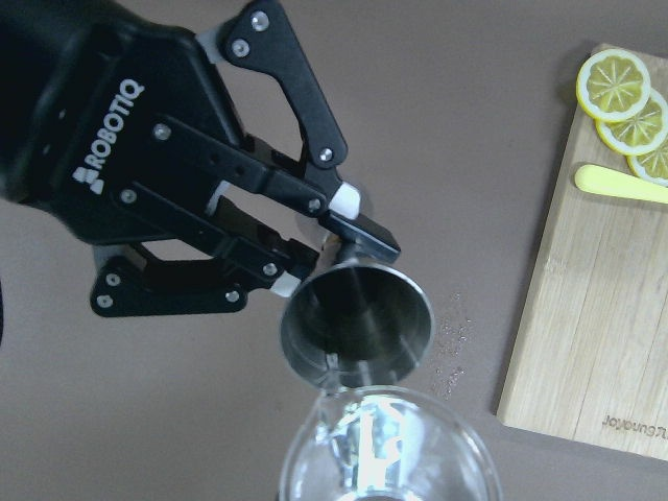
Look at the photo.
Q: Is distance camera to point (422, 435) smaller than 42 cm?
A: Yes
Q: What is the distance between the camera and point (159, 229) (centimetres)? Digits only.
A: 18.2
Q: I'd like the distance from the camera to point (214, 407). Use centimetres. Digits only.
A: 42.7
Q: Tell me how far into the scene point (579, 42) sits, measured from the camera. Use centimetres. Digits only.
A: 40.7
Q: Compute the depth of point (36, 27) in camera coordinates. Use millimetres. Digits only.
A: 141
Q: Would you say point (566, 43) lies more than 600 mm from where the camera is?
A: No
